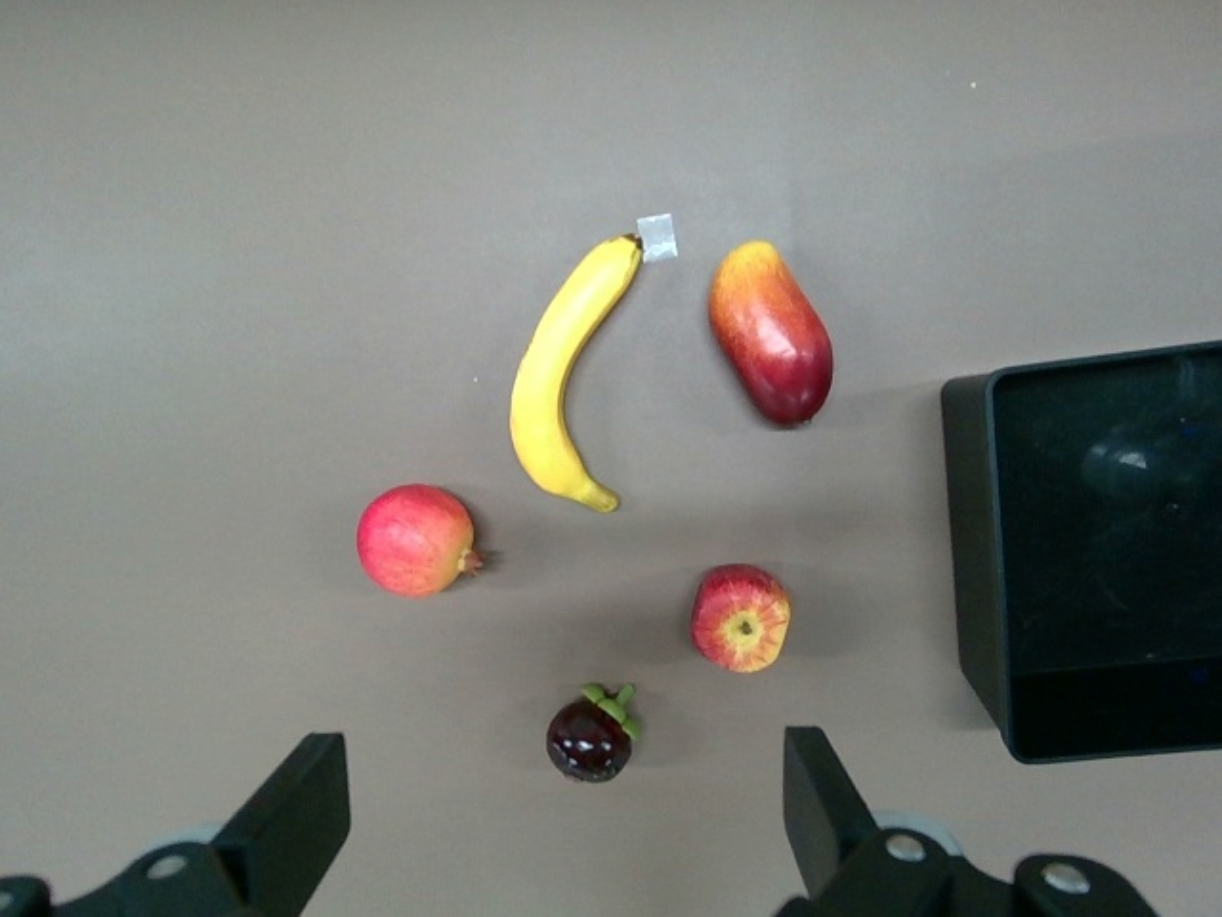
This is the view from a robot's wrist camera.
Q: narrower than 0.03 m, the apple near (739, 612)?
A: no
Q: In the real world, how wide is the small dark fruit near (592, 734) in metres?
A: 0.065 m, roughly.
Q: Checking: how far is the small dark fruit near (592, 734) from my camera right now in metres?
A: Around 0.513 m.
